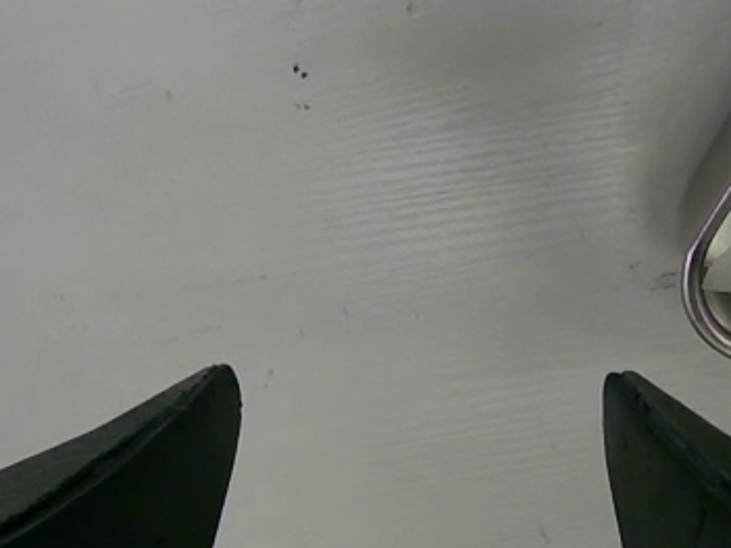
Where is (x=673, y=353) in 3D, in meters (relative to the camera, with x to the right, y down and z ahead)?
(0.107, 0.027, 0.274)

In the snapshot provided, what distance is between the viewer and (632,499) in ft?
0.401

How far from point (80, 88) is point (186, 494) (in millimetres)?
177

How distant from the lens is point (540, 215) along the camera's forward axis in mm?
260

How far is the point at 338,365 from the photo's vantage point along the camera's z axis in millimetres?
294

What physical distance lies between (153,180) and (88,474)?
7.41 inches

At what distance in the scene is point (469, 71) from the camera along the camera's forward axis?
0.244 metres

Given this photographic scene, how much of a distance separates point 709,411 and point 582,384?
0.156 ft

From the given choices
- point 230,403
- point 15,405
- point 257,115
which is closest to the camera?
point 230,403

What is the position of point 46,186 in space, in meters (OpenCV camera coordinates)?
(-0.103, -0.028, 0.279)

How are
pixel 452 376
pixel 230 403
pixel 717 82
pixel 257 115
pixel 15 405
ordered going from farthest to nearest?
pixel 15 405
pixel 452 376
pixel 257 115
pixel 717 82
pixel 230 403

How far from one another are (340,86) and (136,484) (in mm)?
169

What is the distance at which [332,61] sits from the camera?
248mm

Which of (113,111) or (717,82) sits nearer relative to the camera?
(717,82)

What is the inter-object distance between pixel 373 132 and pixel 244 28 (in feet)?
0.159

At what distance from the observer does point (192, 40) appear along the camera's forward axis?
0.252 meters

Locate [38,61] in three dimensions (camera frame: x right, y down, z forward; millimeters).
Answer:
(-99, -65, 261)

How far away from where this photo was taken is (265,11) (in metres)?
0.245

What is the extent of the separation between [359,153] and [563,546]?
17.6 centimetres

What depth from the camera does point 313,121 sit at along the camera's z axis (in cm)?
25.7

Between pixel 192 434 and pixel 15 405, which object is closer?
pixel 192 434

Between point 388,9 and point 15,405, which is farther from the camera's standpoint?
point 15,405

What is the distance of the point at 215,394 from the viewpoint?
0.138 m
